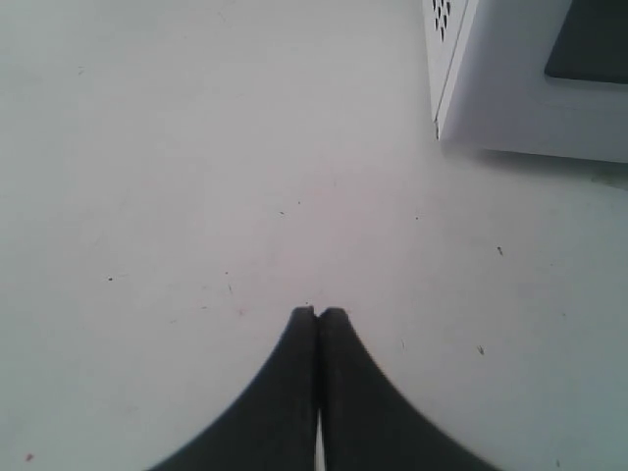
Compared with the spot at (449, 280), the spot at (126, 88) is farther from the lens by 14 centimeters.
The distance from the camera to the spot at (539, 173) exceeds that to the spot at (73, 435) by 15 centimeters.
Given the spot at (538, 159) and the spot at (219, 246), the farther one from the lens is the spot at (538, 159).
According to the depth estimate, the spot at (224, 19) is 53 centimeters from the camera.
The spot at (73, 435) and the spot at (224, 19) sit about 44 centimeters from each other.
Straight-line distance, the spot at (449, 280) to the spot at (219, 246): 13 centimeters.
